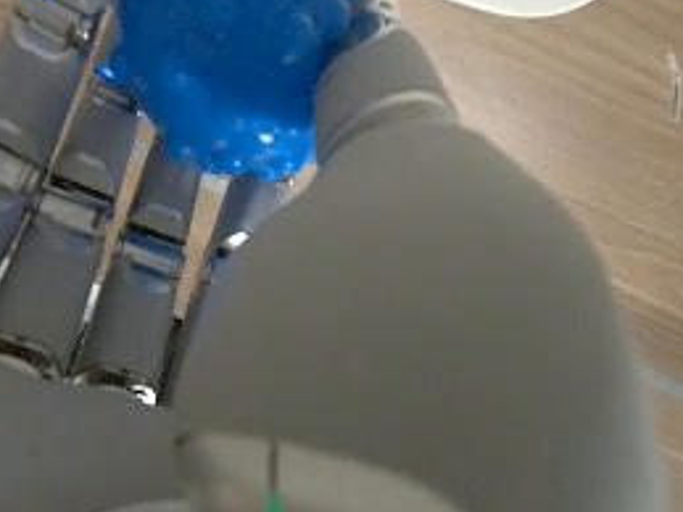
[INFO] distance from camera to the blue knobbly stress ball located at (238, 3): 10.1 centimetres
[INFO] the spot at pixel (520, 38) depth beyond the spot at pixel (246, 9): 16.4 centimetres
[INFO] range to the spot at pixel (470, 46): 27.1 centimetres
